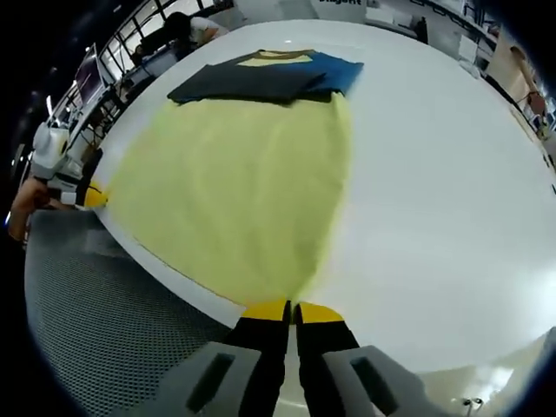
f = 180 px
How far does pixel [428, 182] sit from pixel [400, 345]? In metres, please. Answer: The distance is about 0.146 m.
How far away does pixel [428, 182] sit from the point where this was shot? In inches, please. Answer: Roughly 5.3 in.
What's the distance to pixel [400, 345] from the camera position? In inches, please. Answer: It's roughly 3.7 in from the lens.
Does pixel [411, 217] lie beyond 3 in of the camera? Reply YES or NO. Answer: YES
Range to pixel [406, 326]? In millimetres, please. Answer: Estimated at 99 mm.
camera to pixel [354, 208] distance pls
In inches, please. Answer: Depth: 5.4 in.
